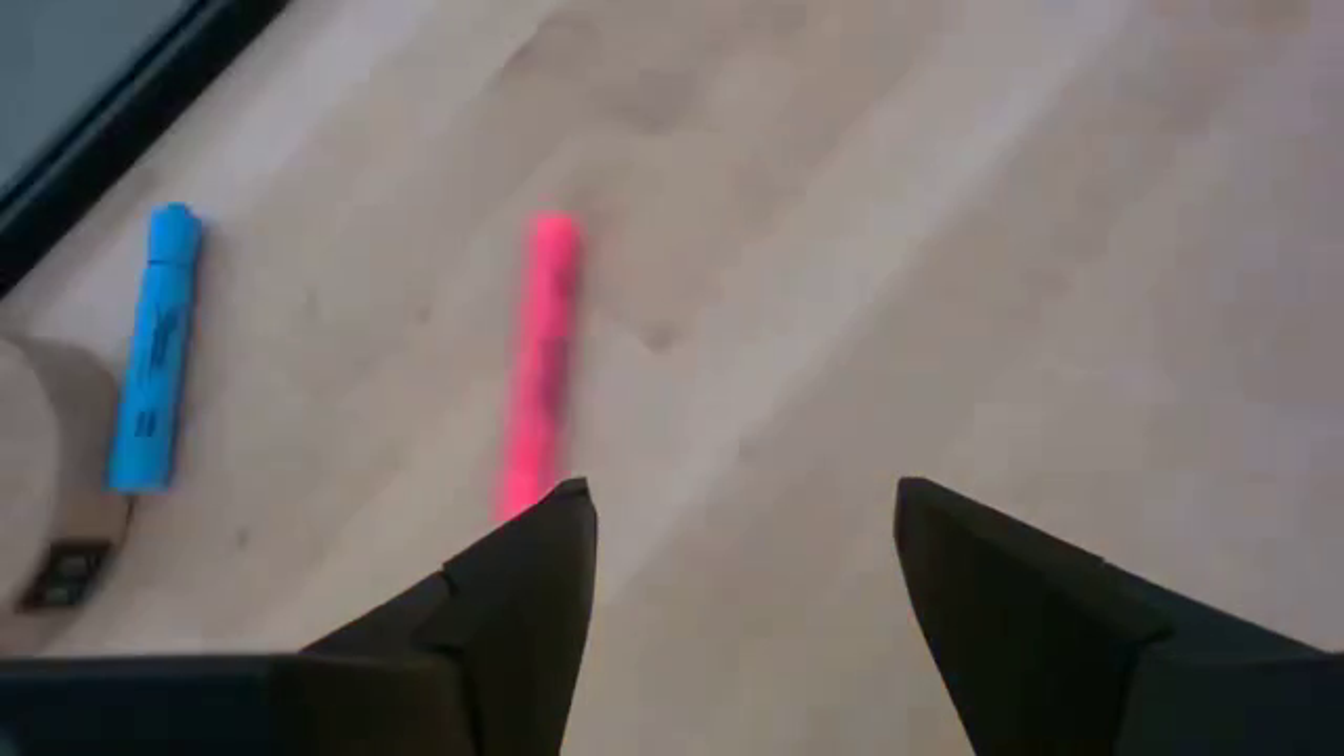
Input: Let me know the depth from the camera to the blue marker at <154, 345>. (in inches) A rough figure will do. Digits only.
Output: 11
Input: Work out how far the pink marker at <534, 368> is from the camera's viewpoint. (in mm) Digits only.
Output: 265
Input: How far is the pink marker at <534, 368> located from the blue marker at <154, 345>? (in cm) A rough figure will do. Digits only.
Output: 16
